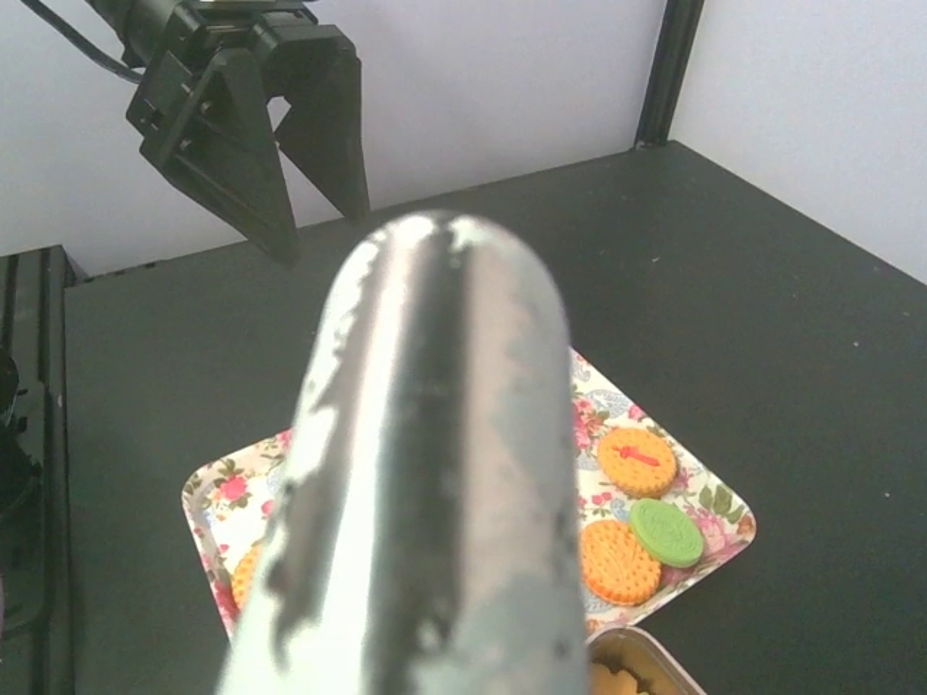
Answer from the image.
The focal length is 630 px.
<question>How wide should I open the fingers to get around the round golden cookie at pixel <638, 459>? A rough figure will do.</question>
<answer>5 centimeters.</answer>
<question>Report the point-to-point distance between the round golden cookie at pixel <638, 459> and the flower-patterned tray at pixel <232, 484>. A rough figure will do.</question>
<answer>26 centimeters.</answer>
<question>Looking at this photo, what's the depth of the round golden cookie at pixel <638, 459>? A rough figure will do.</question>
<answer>40 centimeters.</answer>
